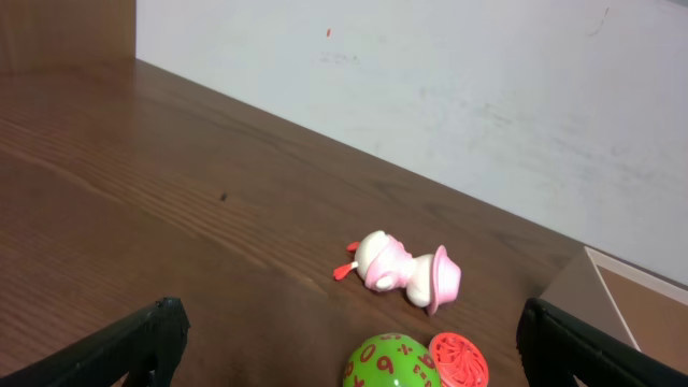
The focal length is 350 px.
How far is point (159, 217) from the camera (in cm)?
34.2
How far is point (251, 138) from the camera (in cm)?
53.8
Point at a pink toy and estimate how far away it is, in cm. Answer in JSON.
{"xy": [390, 270], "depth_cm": 33.3}
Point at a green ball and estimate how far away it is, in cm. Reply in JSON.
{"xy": [390, 361], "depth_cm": 21.7}
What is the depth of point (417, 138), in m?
0.60
